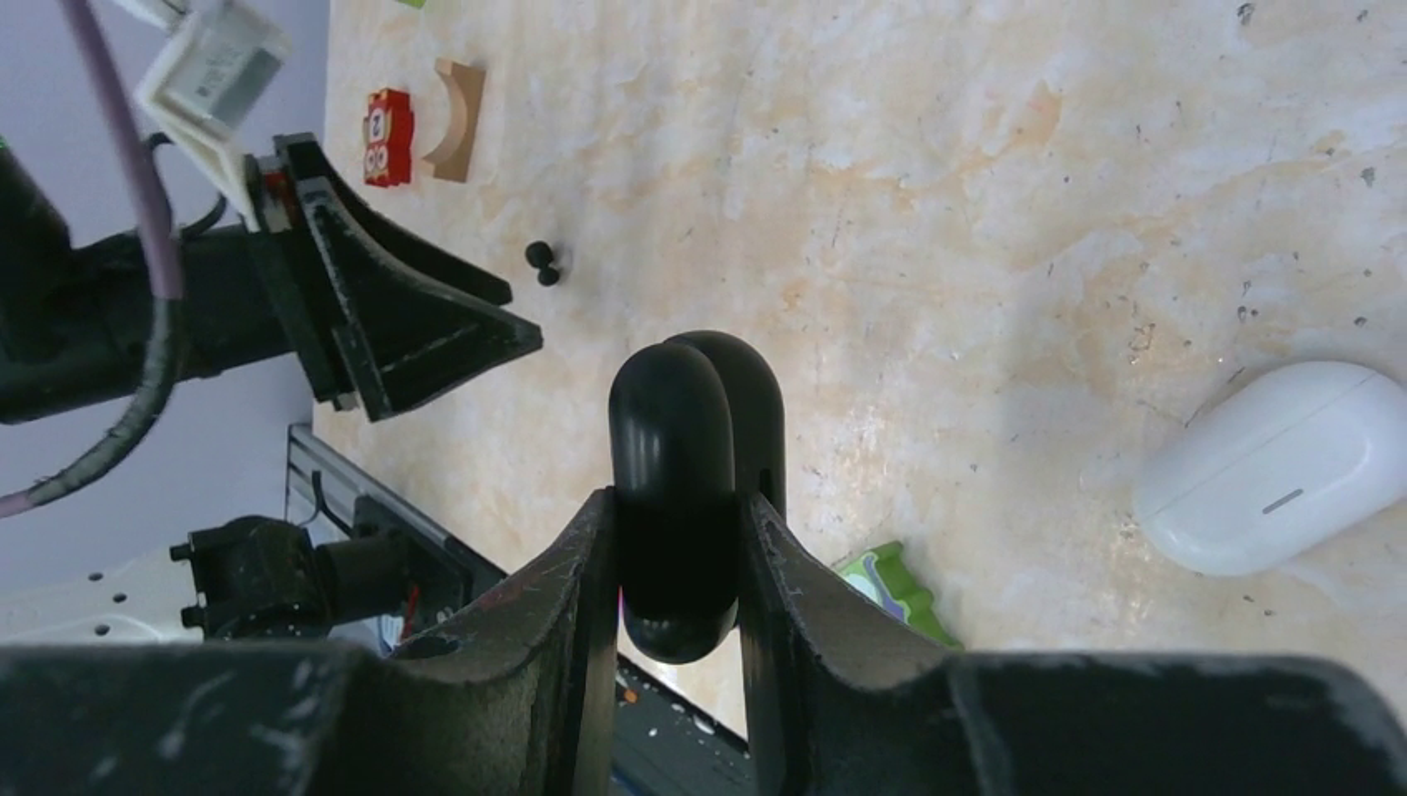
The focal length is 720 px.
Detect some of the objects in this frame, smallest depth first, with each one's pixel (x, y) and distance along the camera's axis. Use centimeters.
1. white computer mouse: [1303, 455], 17.4 cm
2. small black knob: [540, 254], 42.1 cm
3. wooden arch block: [465, 85], 47.2 cm
4. red toy block: [389, 123], 54.3 cm

